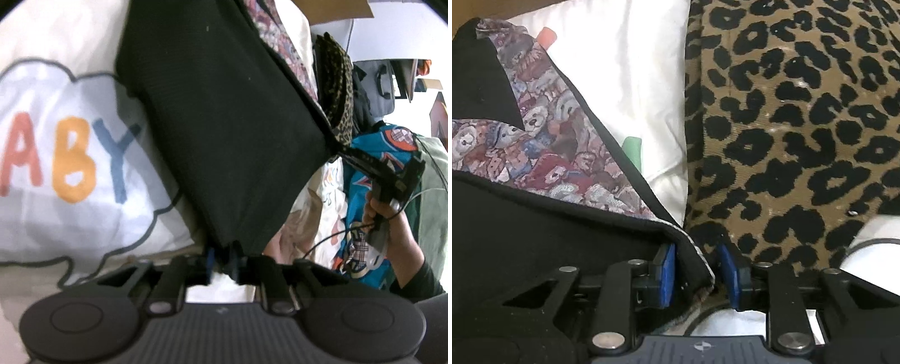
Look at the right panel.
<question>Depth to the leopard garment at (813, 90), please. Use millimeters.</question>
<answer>170 millimeters</answer>
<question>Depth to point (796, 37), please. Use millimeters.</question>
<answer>178 millimeters</answer>
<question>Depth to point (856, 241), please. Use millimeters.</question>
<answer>167 millimeters</answer>
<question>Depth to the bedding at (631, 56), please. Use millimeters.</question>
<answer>282 millimeters</answer>
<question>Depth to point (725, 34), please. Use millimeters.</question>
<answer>189 millimeters</answer>
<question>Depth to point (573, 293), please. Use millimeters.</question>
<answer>81 millimeters</answer>
